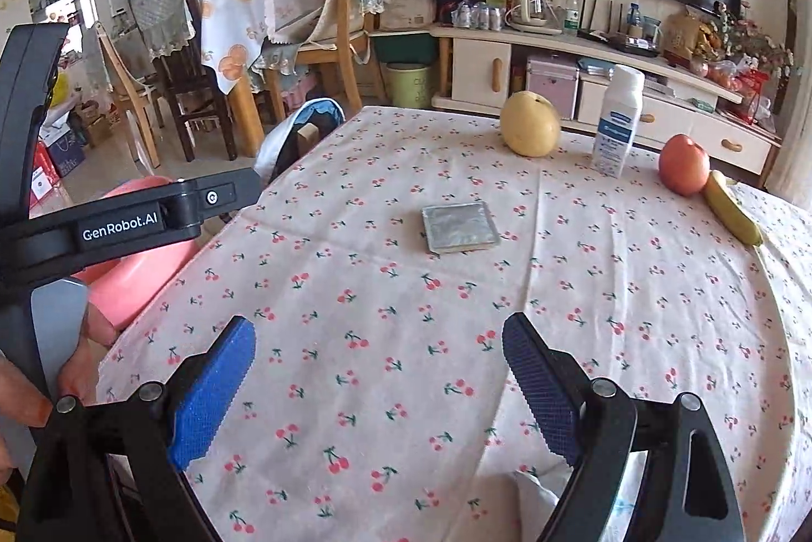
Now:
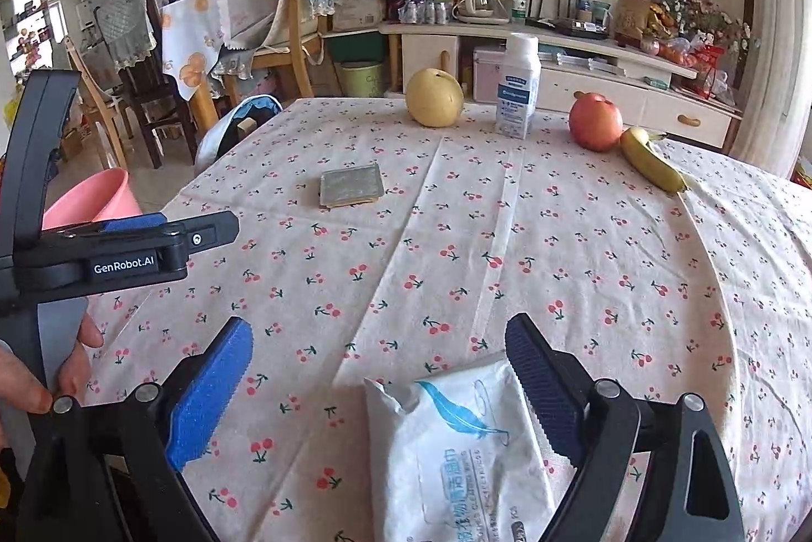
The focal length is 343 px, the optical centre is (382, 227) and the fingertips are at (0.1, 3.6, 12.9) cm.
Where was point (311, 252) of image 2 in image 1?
[428, 312]
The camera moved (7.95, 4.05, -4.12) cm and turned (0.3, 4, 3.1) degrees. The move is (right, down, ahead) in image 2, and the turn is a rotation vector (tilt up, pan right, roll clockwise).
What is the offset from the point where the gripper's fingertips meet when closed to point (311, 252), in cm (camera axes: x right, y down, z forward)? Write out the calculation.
Match in image 1: (428, 312)
Lens distortion: small
Corrected for the turn = (428, 312) rotated by (-0.3, -4, -3.1) degrees = (408, 311)
Parallax in x = 408 - 311 = 97 px
Pixels from centre = 408 - 382 = 26 px
Depth = (focal length * move right - pixels from centre * move ahead) / parallax = (343 * 7.95 - 26 * (-4.12)) / 97 = (2726.85 - (-107.12)) / 97 = 2833.97 / 97 = 29.2 cm
Right of the camera = (x - centre x) * depth / focal length = (311 - 382) * 29.2 / 343 = -6.0 cm
Down from the camera = (y - centre y) * depth / focal length = (252 - 227) * 29.2 / 343 = 2.1 cm
Offset = (right, down, depth) - fingertips = (-6.0, 2.1, 29.2) - (0.1, 3.6, 12.9) = (-6.1, -1.5, 16.3) cm
If I closed now, would that point be between the fingertips? no
